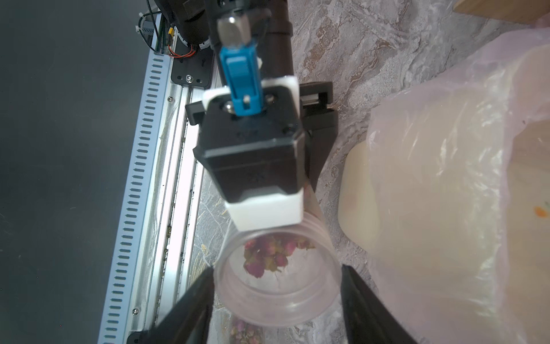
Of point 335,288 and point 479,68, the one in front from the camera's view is point 335,288.
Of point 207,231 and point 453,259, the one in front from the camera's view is point 453,259.
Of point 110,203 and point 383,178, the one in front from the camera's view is point 383,178.
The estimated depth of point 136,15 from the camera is 15 in.
